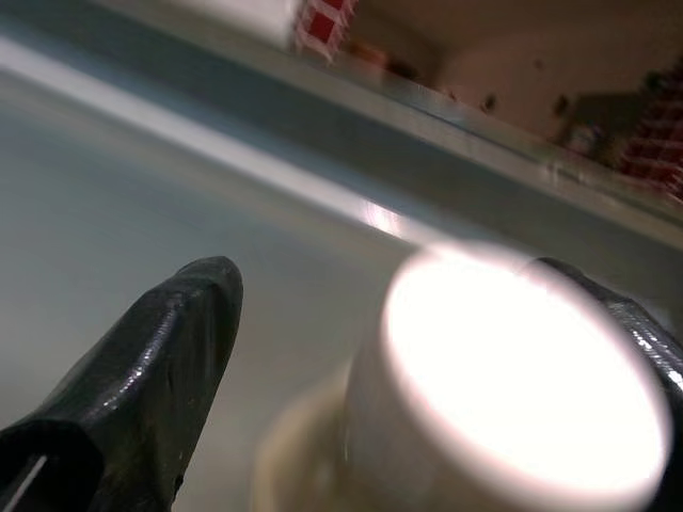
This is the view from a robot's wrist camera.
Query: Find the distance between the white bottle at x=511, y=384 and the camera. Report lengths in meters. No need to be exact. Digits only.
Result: 0.07
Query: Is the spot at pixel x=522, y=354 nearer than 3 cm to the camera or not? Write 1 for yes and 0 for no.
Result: 0
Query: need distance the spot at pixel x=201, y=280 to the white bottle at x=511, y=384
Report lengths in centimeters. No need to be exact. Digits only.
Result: 6
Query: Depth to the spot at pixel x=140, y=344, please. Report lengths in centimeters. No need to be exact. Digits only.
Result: 6
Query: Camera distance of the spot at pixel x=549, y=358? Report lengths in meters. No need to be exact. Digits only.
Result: 0.07
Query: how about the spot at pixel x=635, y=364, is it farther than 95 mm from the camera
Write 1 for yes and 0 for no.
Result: 0
